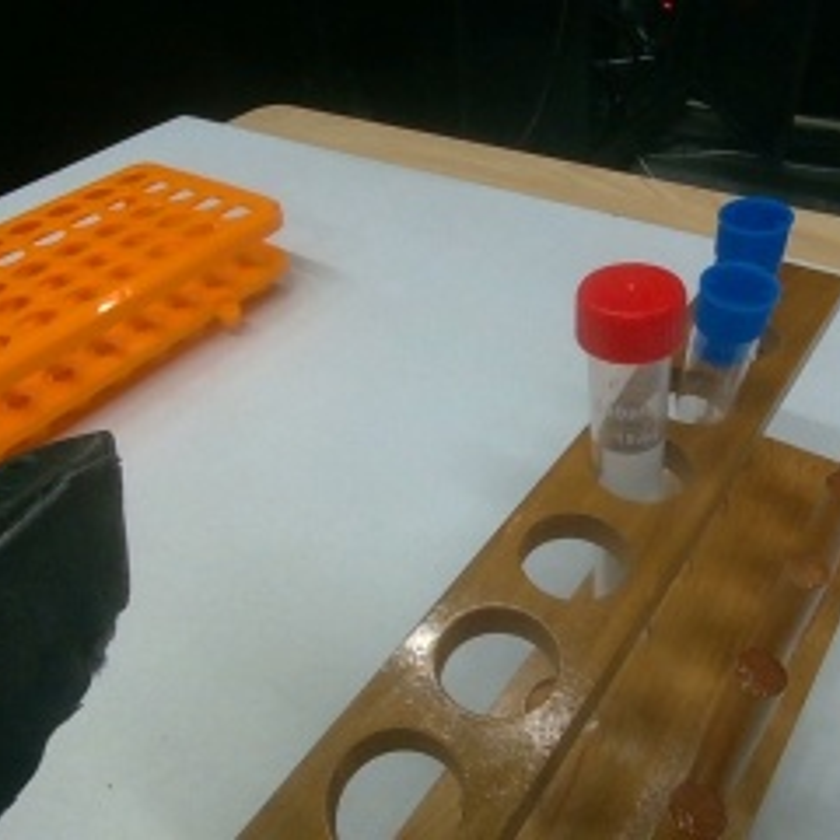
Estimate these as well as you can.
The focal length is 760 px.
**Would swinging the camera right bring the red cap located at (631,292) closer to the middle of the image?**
yes

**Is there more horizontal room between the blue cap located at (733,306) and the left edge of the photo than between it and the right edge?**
yes

